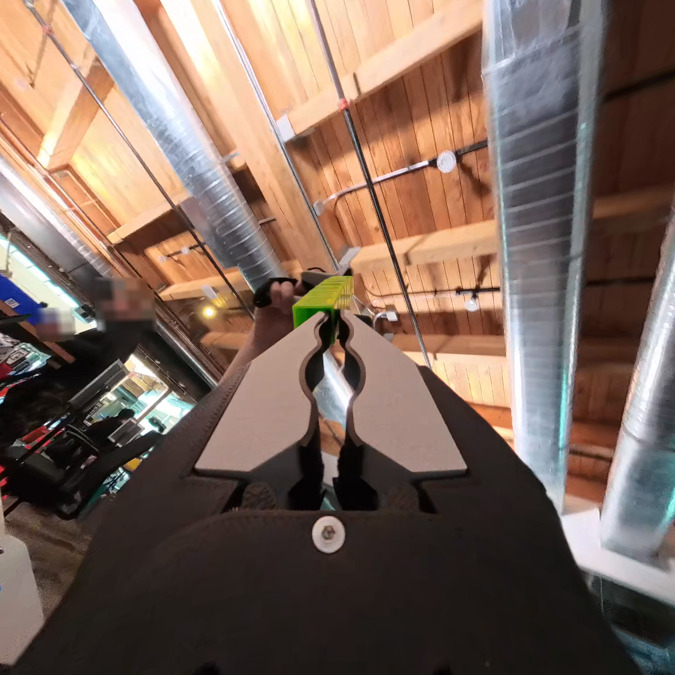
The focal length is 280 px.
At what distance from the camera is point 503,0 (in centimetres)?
115.1

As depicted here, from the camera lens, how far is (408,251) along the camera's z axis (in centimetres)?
252.7

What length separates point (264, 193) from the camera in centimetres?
244.9

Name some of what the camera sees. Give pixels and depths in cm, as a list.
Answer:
- green block (321, 297): 15.0 cm

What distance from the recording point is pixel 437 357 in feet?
10.487

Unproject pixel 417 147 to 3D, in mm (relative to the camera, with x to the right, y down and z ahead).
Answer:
(619, -1473, 2192)

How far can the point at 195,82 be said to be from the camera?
105.72 inches

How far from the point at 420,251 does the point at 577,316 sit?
1.204 meters

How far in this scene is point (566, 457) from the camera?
2.874 m

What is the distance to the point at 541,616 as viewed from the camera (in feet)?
0.135

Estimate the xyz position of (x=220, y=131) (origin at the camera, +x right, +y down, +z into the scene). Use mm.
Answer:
(-1212, -2131, 2926)

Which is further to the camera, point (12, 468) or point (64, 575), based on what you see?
point (64, 575)

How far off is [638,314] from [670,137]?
1261 millimetres

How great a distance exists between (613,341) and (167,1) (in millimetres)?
4141

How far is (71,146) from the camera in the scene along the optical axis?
4.067 meters

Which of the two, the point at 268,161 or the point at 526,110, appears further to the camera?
the point at 268,161

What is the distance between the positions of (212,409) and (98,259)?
256.61 inches

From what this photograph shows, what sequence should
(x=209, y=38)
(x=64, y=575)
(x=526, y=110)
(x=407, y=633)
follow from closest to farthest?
(x=407, y=633) < (x=526, y=110) < (x=209, y=38) < (x=64, y=575)
